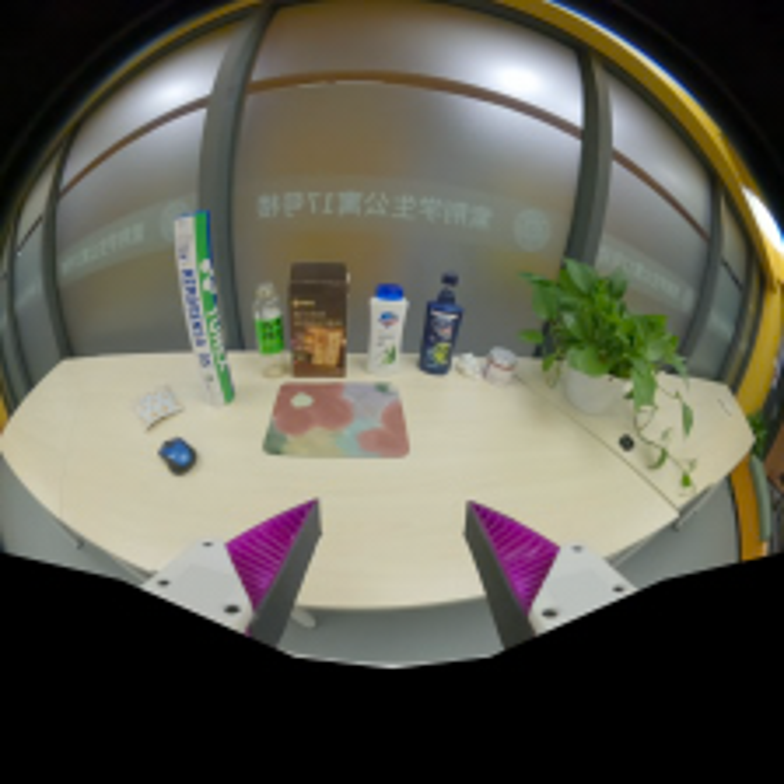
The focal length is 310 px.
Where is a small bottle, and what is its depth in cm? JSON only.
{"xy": [267, 327], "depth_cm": 58.2}
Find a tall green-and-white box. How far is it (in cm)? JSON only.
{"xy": [201, 302], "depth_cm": 43.0}
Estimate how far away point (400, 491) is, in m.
0.458
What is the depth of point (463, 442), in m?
0.557
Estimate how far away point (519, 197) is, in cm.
63.3
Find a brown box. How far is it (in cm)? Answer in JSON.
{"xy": [320, 320], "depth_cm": 58.9}
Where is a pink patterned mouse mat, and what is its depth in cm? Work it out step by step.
Pixel: (337, 421)
Edge pixels: (271, 420), (404, 420)
Span in pixels = 404 - 271 = 133 px
Physical span ≈ 25.6 cm
Distance from the camera = focal length * physical span / span in pixels = 310 * 25.6 / 133 = 59.7 cm
